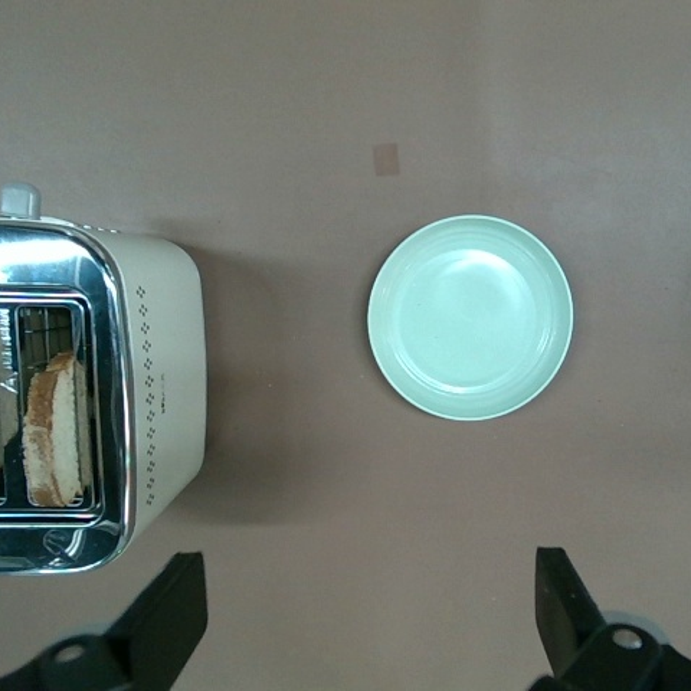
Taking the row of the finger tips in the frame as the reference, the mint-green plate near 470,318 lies above it.
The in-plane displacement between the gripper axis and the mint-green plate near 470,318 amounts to 0.070 m right and 0.060 m up.
